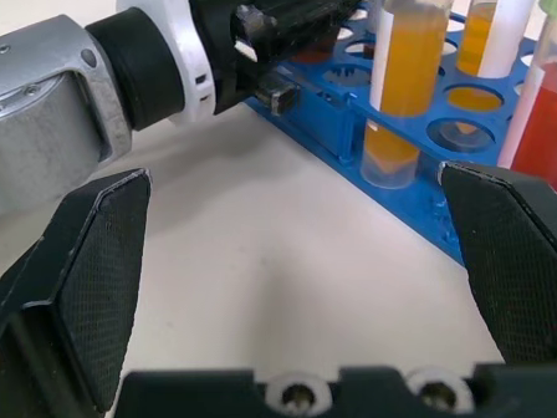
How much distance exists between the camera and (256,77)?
202mm

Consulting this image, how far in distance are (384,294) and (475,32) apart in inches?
5.43

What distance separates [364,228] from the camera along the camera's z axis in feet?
0.752

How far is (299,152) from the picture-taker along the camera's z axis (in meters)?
0.274

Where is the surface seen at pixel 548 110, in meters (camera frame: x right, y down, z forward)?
(0.085, -0.031, 0.157)

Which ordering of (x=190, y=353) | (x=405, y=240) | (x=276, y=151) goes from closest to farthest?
(x=190, y=353)
(x=405, y=240)
(x=276, y=151)

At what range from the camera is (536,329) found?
7.4cm

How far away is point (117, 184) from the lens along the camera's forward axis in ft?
0.281

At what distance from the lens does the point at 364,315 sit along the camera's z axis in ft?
0.629

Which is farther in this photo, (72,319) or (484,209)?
(484,209)

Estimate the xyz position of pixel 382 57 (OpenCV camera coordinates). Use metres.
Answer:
(0.043, -0.063, 0.204)

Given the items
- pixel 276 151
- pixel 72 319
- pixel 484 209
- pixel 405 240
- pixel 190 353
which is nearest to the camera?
pixel 72 319

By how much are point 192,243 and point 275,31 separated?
3.84 inches

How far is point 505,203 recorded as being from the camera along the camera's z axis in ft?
0.263

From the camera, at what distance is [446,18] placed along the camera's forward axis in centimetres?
19.2

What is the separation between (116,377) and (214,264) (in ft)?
0.434

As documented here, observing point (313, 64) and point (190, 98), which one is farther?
point (313, 64)

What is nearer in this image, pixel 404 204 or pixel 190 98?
pixel 190 98

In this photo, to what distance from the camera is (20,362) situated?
6.0cm

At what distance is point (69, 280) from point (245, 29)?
14.7cm

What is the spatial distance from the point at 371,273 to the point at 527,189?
0.132 meters

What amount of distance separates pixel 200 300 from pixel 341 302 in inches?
2.17

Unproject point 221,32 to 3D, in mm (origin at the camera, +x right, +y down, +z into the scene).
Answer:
(-22, -68, 185)
